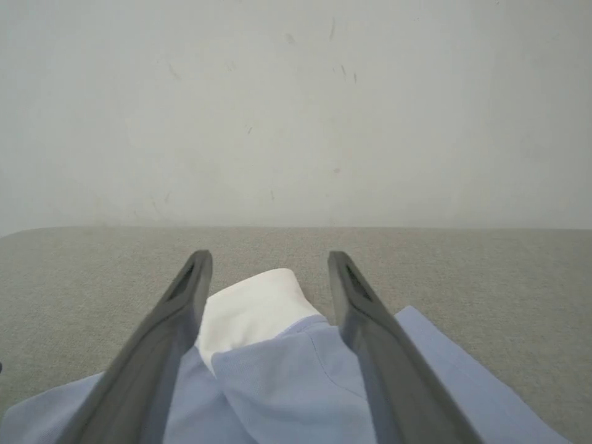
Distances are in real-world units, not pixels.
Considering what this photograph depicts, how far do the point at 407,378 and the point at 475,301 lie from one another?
282mm

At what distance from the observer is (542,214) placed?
0.558 meters

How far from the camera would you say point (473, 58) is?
1.451 ft

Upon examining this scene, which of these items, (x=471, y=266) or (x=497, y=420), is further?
(x=471, y=266)

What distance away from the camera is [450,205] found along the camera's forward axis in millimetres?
566

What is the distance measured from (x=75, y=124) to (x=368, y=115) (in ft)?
1.794

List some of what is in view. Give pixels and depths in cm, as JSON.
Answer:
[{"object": "collar", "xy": [248, 308], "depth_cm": 24.3}]

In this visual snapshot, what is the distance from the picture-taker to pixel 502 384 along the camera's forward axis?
222 mm

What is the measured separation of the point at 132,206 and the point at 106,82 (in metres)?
0.255

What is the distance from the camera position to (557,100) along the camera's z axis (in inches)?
18.22

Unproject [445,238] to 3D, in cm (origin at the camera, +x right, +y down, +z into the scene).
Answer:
(19.5, 2.2, 41.6)

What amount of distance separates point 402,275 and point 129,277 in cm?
31.5

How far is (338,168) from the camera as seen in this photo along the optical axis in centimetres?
55.1

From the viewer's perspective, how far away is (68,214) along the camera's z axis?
2.225 ft

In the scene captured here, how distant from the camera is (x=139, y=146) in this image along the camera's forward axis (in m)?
0.566

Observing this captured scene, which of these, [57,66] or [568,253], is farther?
[57,66]

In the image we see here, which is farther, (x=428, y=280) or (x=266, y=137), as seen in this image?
(x=266, y=137)

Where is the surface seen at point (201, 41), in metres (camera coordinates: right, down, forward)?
(-0.147, -0.282, 0.459)
